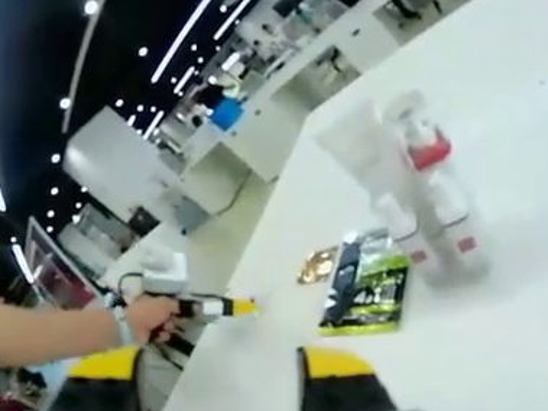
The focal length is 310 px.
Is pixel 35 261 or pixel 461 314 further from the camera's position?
pixel 35 261

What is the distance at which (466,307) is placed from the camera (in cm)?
22.3

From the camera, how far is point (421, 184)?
223 millimetres

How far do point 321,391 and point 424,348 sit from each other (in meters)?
0.209

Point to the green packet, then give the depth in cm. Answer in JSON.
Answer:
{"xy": [372, 282], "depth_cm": 33.9}

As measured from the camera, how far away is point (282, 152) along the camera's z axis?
9.474ft

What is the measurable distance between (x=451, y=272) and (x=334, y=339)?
152 mm

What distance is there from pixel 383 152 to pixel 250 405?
0.329m

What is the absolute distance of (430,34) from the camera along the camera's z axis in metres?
0.709

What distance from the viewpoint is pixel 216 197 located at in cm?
369.8

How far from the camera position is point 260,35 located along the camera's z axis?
5011mm

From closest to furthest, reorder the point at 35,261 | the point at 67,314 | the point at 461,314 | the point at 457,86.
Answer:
1. the point at 461,314
2. the point at 67,314
3. the point at 457,86
4. the point at 35,261

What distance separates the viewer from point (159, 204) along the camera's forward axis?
4.283 metres

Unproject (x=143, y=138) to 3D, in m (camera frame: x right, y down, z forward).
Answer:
(-2.032, -1.094, 4.408)

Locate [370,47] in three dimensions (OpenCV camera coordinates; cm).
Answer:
(72.7, -111.0, 186.7)

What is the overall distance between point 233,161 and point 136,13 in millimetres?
2456

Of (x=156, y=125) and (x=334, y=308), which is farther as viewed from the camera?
(x=156, y=125)

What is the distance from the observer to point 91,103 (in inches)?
154.71
